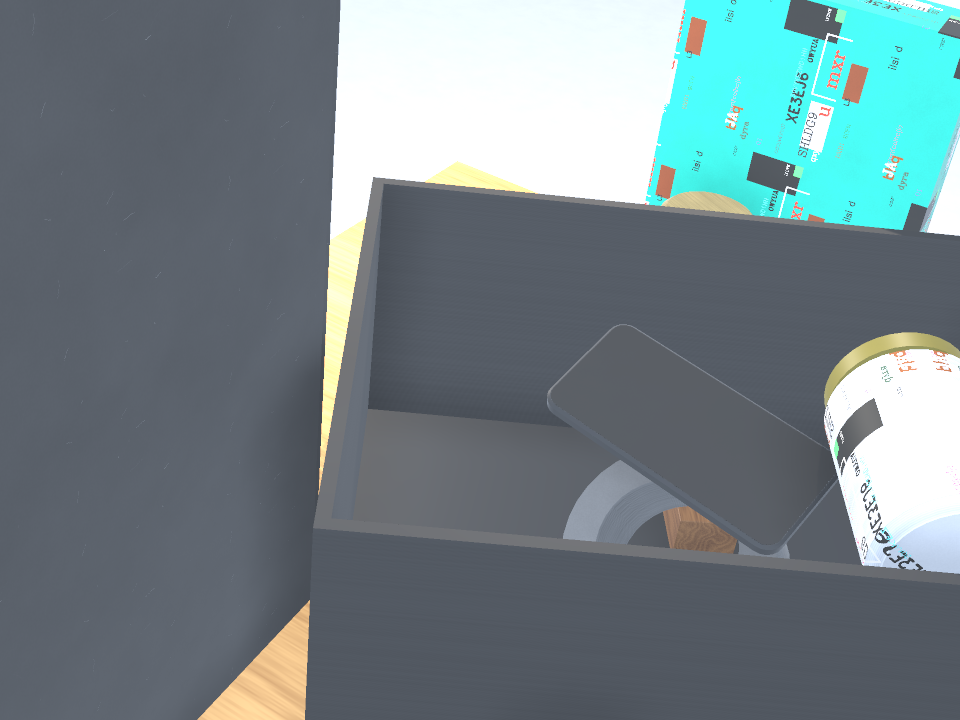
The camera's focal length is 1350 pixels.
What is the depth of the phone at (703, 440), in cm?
71.6
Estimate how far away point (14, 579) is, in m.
0.49
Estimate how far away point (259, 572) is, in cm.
67.5
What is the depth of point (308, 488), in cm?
69.1
